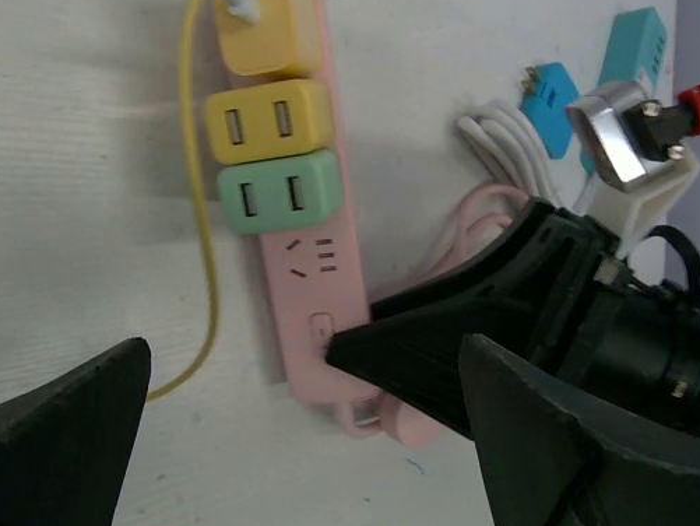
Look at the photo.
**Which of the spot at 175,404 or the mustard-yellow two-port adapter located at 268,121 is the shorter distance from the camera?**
The mustard-yellow two-port adapter located at 268,121 is nearer the lens.

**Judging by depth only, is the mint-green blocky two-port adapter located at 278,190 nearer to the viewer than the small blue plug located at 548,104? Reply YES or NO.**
YES

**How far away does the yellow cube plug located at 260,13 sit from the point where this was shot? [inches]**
Depth: 7.2 in.

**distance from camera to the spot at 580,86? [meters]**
The spot at 580,86 sits about 0.470 m away.

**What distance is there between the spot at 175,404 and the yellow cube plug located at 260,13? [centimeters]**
Just about 16.9 cm.

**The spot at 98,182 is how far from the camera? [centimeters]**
Its depth is about 21.4 cm.

